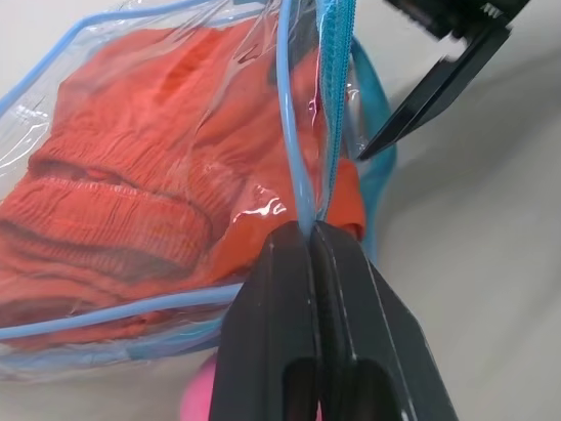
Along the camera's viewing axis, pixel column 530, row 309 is 0.178 m out.
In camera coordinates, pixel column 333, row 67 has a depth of 0.106 m.
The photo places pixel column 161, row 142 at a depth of 0.154 m.
